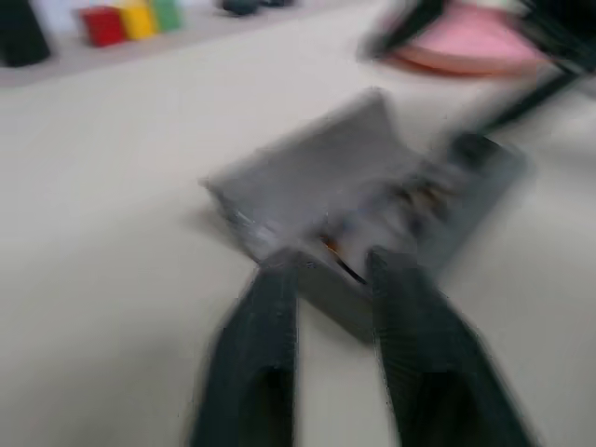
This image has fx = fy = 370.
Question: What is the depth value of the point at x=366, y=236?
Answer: That's 19.1 cm.

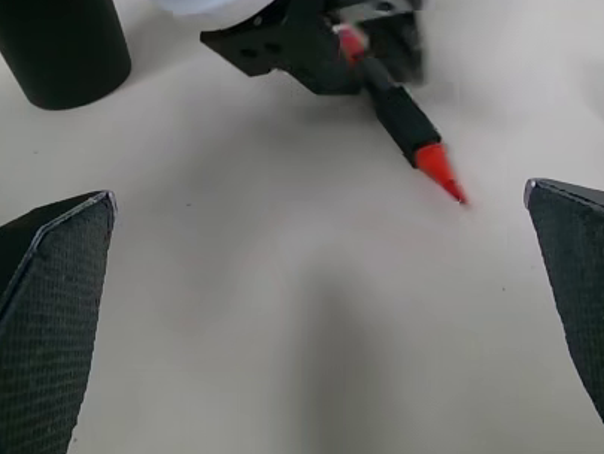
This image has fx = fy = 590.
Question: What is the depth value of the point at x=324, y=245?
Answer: That's 19.8 cm.

